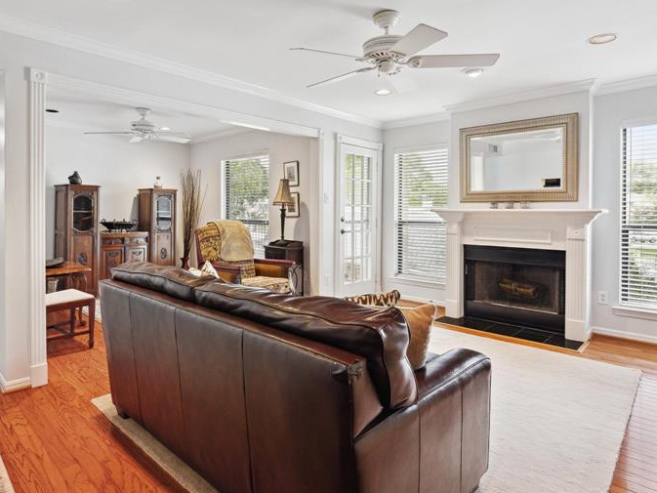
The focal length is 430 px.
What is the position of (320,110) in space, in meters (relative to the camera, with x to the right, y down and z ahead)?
(-0.11, -1.62, 5.07)

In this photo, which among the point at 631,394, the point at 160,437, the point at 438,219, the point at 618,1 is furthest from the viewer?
the point at 438,219

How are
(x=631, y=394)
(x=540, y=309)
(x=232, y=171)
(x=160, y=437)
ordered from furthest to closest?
(x=232, y=171)
(x=540, y=309)
(x=631, y=394)
(x=160, y=437)

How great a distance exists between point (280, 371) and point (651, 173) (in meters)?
4.39

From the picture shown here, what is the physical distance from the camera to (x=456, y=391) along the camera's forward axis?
169 centimetres

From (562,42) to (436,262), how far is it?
3167 mm

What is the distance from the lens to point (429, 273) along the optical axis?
5.98 m

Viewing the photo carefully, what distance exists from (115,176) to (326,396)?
21.1 feet

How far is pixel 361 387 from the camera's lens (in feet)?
4.09

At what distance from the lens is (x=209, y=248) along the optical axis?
4.73 metres

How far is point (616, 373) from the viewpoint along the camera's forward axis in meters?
3.56

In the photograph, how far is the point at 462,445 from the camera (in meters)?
1.78

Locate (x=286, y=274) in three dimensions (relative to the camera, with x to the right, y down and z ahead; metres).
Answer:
(-0.48, 0.30, 4.83)

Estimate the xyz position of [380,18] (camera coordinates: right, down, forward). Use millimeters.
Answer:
(320, -1444, 2670)

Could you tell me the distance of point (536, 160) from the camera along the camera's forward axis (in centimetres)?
459

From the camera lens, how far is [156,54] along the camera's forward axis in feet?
10.8

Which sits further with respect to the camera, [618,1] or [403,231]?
[403,231]

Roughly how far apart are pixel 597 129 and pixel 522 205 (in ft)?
3.31

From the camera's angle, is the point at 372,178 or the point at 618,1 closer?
the point at 618,1

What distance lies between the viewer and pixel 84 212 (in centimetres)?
575

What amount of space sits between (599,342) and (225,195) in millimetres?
5346

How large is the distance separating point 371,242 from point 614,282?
2.78 metres
